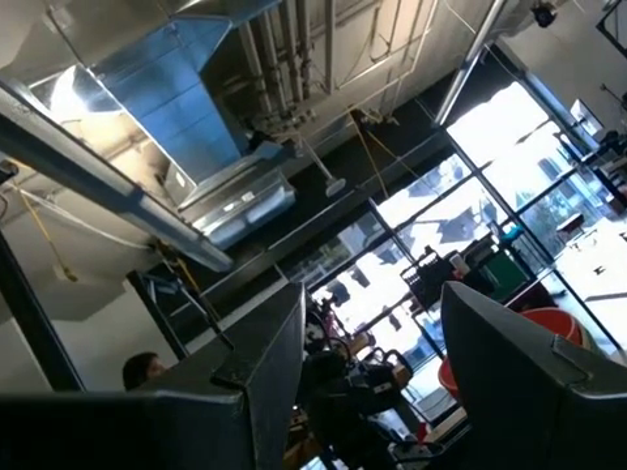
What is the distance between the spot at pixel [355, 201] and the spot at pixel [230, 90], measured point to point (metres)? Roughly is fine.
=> 1.74 m
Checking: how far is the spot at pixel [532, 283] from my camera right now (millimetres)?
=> 3241 mm
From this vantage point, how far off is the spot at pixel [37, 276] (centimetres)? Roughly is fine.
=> 330 cm
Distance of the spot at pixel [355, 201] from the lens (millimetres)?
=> 4383 mm
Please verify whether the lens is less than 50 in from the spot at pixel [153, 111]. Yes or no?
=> No
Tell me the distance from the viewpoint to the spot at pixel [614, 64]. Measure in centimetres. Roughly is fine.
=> 333 cm
